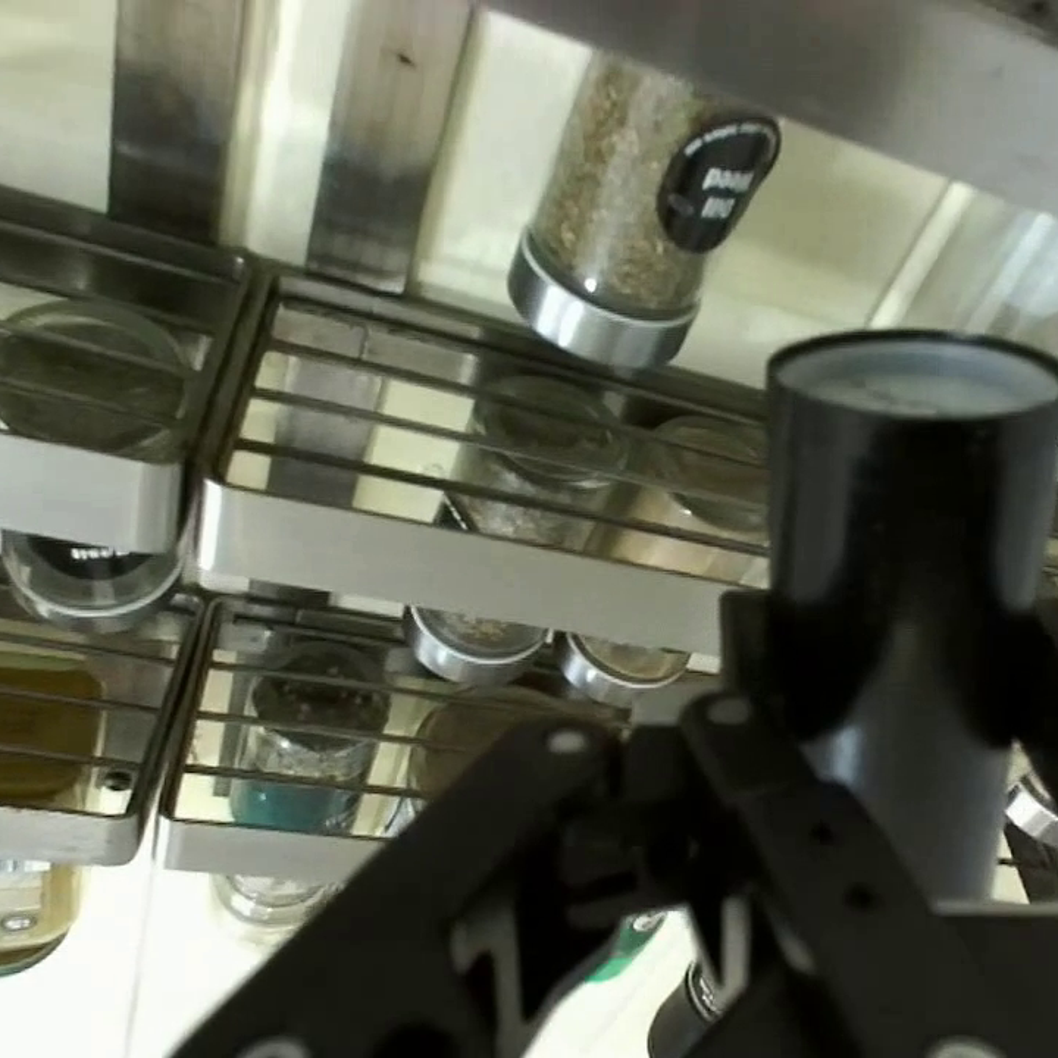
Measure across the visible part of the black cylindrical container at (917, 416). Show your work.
Real span ≈ 3.3 cm
Edges: (768, 592), (1019, 626)
Span in the image = √((1019 − 768)² + (626 − 592)²) = 253 px
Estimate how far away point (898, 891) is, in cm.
8.7
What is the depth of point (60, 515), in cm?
21.0
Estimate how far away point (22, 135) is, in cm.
24.3
